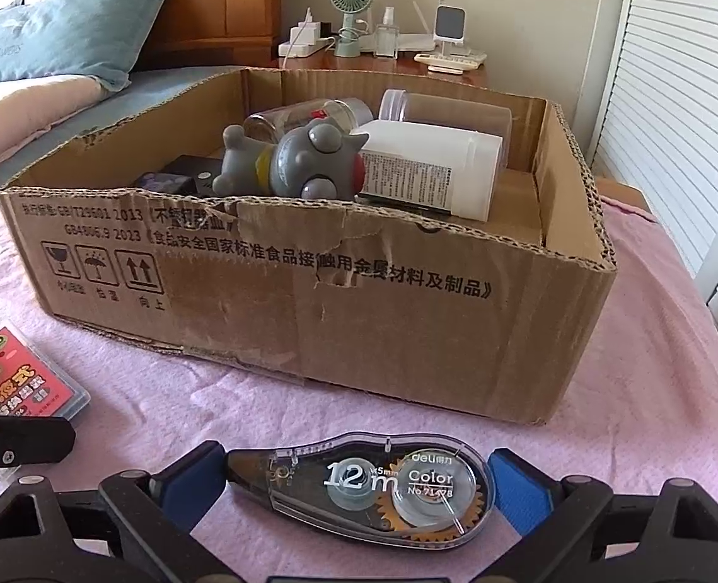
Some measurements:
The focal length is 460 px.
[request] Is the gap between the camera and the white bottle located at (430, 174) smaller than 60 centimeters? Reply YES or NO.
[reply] YES.
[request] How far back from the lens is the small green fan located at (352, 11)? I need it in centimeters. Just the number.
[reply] 94.5
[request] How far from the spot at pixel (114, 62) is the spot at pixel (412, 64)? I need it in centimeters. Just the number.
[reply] 65.6
